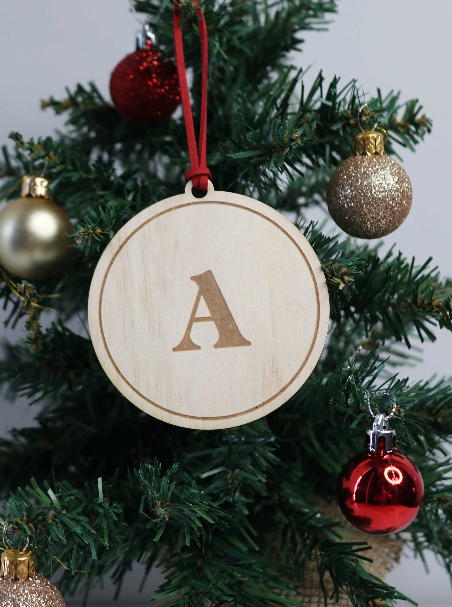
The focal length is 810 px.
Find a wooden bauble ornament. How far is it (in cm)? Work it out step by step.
Position in the image: (209, 310)
Edge pixels: (94, 343), (324, 275)
Apparent size = √((324 - 94)² + (343 - 275)²) = 240 px
Physical size ≈ 9.0 cm
Depth = focal length × physical size / apparent size = 810 × 9.0 / 240 = 30.4 cm
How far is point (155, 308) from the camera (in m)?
0.305
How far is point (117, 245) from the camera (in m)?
0.307
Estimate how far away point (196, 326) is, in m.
0.304
